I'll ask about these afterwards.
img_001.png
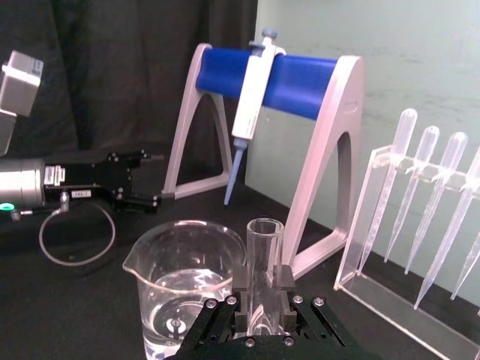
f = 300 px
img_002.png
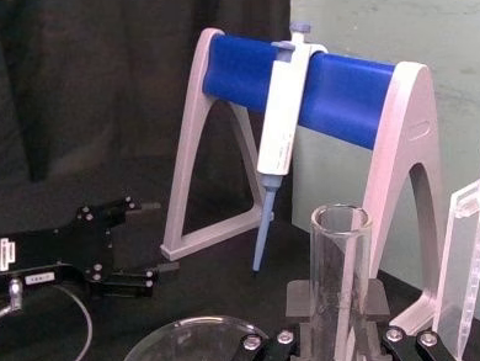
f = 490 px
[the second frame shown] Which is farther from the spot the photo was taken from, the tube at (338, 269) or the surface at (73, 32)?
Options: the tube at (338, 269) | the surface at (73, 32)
the surface at (73, 32)
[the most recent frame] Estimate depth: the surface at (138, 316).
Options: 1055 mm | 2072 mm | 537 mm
537 mm
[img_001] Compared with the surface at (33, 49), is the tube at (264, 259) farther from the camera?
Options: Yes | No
No
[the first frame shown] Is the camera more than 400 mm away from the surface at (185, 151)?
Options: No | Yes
Yes
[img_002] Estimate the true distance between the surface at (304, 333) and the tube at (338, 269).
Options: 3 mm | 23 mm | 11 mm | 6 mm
23 mm
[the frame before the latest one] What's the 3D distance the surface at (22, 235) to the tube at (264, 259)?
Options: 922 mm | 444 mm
444 mm
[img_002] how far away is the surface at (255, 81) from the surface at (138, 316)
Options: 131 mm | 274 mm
274 mm
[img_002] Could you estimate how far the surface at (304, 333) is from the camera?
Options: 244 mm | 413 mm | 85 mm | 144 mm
144 mm
